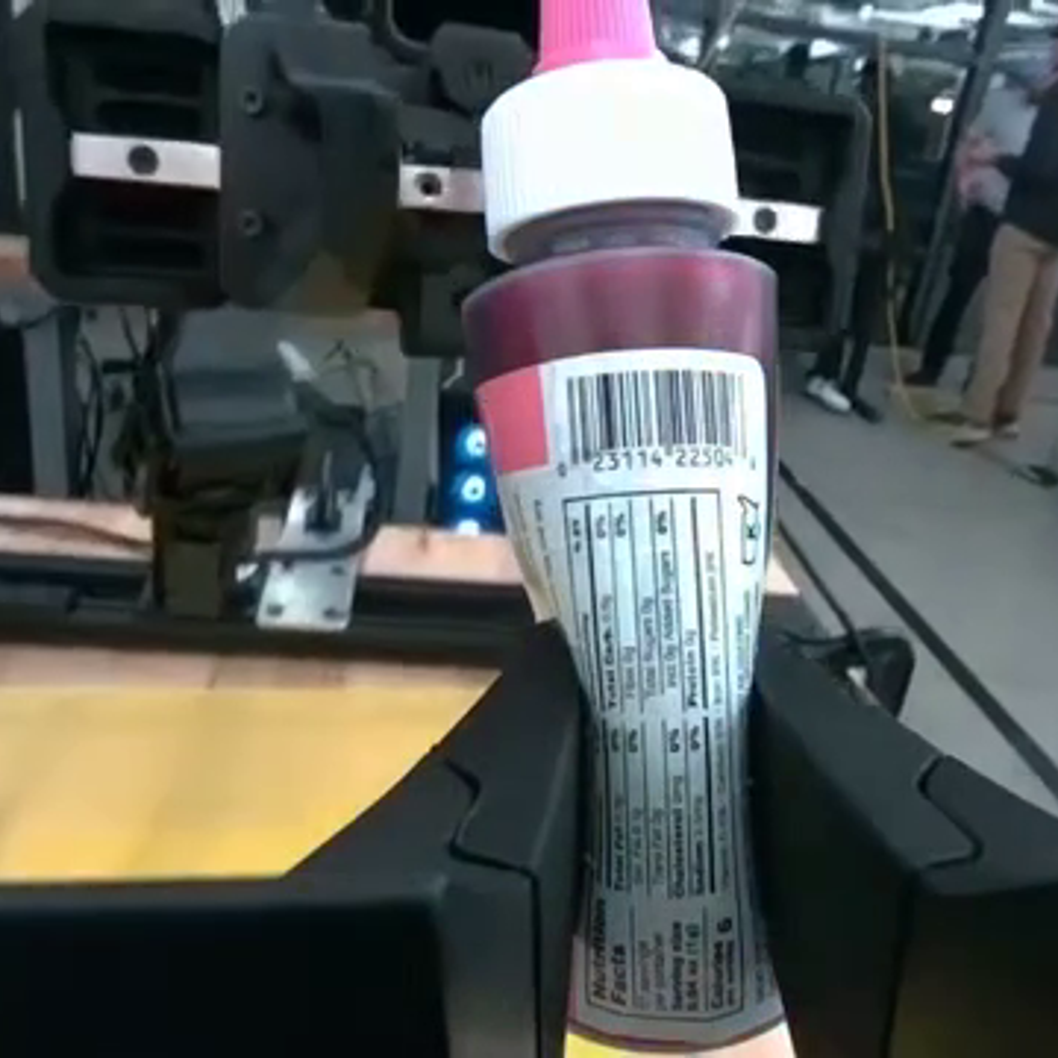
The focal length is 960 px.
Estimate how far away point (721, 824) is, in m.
0.089
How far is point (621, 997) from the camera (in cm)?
8.9
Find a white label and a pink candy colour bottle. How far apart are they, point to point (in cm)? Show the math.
White label: pixel (639, 504), depth ~ 8.8 cm
Pink candy colour bottle: pixel (621, 333), depth ~ 8.7 cm
Offset in the image plane ~ 1.6 cm
Depth offset = 8.8 - 8.7 = 0.1 cm
Total distance = sqrt(offset in the image plane**2 + depth offset**2) = sqrt(1.6**2 + 0.1**2) = 1.6 cm
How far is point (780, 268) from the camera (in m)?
0.242
